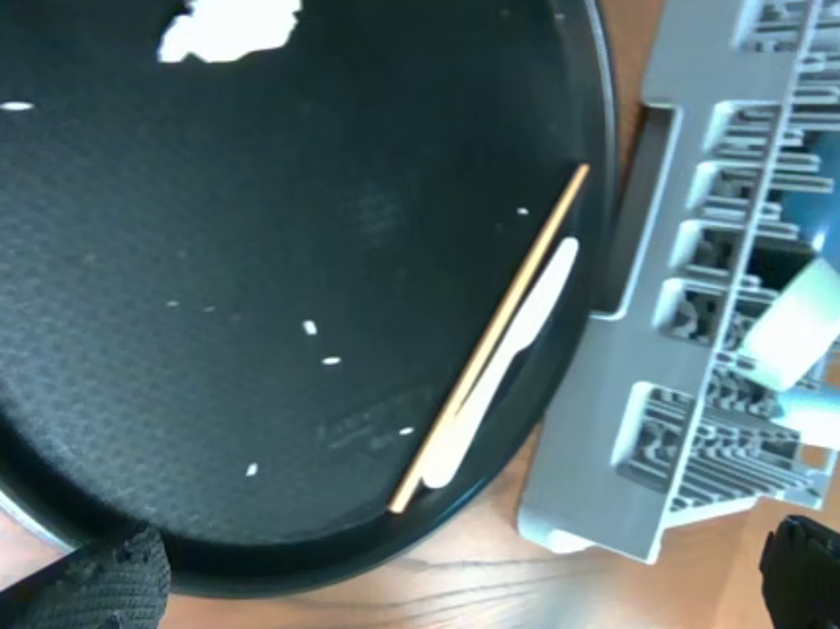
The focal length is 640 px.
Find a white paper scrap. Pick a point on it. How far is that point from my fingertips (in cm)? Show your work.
Where the fingertips would meet: at (460, 553), depth ≈ 9.5 cm
White paper scrap: at (233, 14), depth ≈ 21.7 cm
Forward = object depth - fingertip depth = 21.7 - 9.5 = 12.2 cm
Right of the fingertips ≈ -7.9 cm
Down from the fingertips ≈ -14.1 cm
Total distance = √(forward² + right² + down²) = √(12.2² + (-7.9)² + (-14.1)²) = 20.2 cm
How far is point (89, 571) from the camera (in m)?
0.08
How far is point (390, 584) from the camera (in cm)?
37.5
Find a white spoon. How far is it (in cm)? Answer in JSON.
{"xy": [510, 357], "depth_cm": 39.2}
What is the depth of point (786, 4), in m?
0.40
